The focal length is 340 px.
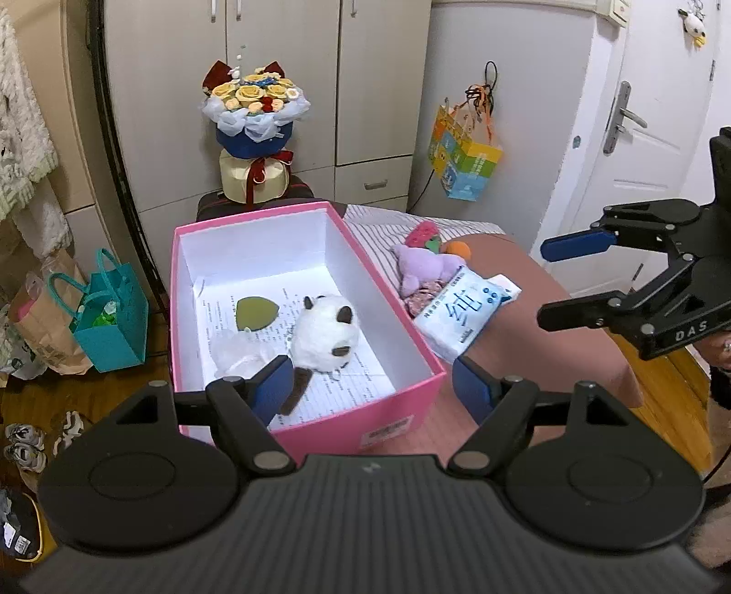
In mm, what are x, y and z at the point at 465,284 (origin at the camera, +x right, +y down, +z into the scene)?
(128, 4, 438)

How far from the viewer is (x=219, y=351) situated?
34.8 cm

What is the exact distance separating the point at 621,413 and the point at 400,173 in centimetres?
138.3

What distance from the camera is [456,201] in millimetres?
1191

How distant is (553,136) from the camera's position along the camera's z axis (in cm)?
72.2

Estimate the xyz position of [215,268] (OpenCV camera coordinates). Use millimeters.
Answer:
(-209, -17, 433)

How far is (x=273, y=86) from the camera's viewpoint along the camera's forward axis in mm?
706

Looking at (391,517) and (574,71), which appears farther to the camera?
(574,71)

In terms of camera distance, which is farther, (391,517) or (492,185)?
(492,185)

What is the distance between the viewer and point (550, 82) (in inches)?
26.32

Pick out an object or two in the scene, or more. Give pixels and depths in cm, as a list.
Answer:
- green soft disc (256, 313): 38.4 cm
- white panda plush (324, 336): 33.8 cm
- orange ball (458, 248): 52.5 cm
- purple plush (422, 270): 47.2 cm
- hanging colourful bag (464, 160): 89.1 cm
- flower bouquet (254, 136): 70.3 cm

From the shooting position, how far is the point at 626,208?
20.5 cm

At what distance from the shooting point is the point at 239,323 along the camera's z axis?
372 mm

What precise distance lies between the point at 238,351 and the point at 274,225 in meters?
0.175

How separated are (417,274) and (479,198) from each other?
70.4 cm

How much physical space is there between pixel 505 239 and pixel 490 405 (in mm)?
591

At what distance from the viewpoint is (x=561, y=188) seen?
77.6cm

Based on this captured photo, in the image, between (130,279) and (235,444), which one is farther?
(130,279)
